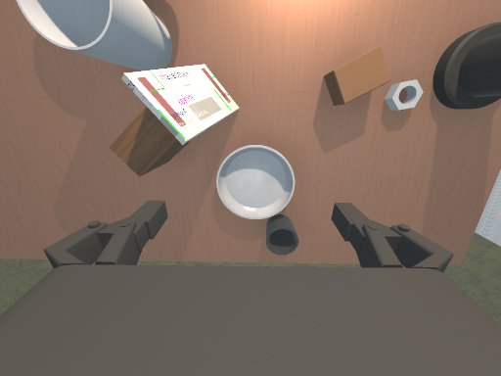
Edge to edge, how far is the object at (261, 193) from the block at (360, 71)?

About 9 centimeters

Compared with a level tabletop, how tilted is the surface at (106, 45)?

About 89 deg

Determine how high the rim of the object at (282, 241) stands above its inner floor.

About 4 centimeters

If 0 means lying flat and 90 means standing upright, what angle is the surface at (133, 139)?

About 0 deg

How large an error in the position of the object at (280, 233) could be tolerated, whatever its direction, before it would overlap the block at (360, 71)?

About 18 centimeters

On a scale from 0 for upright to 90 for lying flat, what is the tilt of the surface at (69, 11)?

About 2 deg

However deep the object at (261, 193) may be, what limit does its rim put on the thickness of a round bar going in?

About 11 centimeters

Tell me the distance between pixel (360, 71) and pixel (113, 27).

About 24 centimeters

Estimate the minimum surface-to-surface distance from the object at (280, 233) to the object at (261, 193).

About 1 centimeter

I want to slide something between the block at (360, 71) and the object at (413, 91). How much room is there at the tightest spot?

About 2 centimeters

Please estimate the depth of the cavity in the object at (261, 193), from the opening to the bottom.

About 2 centimeters

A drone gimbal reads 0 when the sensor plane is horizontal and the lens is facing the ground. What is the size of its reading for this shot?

About 20 deg

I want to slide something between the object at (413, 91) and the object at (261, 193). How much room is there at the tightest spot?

About 15 centimeters

